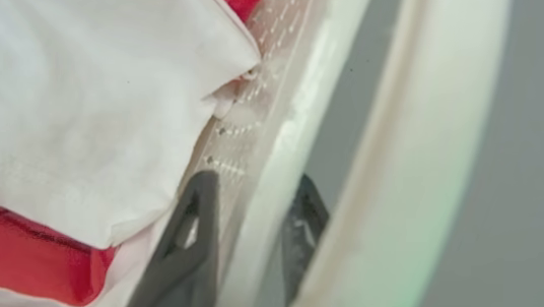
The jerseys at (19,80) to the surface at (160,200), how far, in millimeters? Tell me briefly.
The 3D distance between the jerseys at (19,80) and the surface at (160,200) comes to 76 millimeters.
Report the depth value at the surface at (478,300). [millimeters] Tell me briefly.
The camera sees the surface at (478,300) at a depth of 285 millimeters.
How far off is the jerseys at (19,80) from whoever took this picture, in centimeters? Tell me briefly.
The distance from the camera to the jerseys at (19,80) is 19.7 centimeters.
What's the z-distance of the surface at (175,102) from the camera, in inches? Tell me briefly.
The distance from the camera to the surface at (175,102) is 8.5 inches.
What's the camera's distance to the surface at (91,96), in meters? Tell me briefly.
Along the camera's viewing axis, the surface at (91,96) is 0.205 meters out.
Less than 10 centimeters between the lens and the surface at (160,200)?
Nope
